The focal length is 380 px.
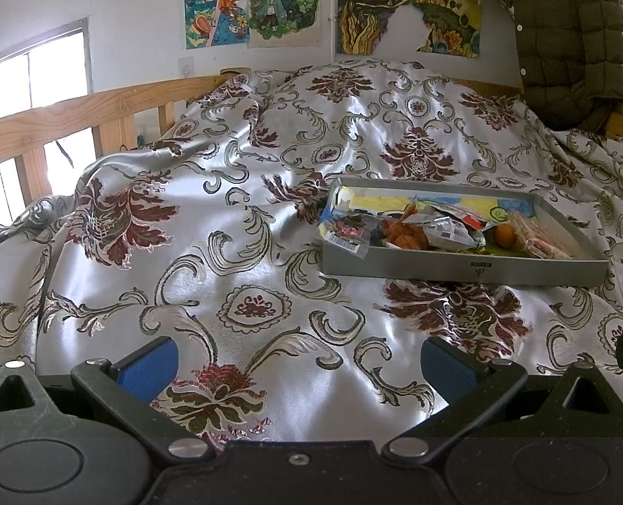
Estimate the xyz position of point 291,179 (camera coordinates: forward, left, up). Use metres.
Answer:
(0.642, 0.034, 0.126)

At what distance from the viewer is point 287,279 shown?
388 mm

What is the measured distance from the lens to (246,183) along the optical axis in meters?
0.514

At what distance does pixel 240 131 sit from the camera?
62.0cm

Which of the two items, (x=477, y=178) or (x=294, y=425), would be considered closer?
(x=294, y=425)

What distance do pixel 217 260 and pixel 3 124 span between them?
1.060 ft

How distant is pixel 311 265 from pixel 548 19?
100.5 centimetres

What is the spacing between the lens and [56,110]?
415 millimetres

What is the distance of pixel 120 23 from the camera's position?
117.9 centimetres

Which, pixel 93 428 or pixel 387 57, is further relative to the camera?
pixel 387 57

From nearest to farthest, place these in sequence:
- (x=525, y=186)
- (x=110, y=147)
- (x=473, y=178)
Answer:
(x=110, y=147)
(x=525, y=186)
(x=473, y=178)

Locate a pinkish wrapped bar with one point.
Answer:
(542, 237)

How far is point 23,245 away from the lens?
30.4 cm

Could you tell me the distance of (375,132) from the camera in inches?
30.44

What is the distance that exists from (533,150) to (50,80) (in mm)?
1925

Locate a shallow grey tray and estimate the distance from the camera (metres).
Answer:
[461,266], 0.371 metres

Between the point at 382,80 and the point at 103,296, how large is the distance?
843 mm

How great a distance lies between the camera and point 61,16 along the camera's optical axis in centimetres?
115.1

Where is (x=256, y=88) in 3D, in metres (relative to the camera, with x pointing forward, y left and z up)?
(1.085, 0.168, 0.511)
